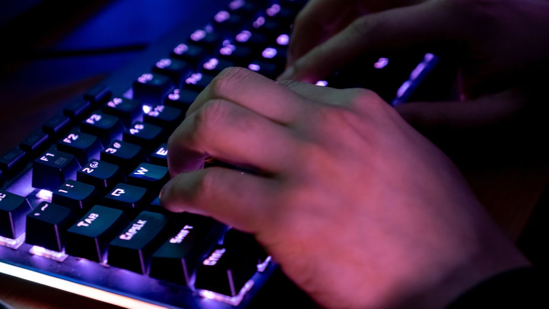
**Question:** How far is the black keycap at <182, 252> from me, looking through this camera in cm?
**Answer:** 33 centimetres

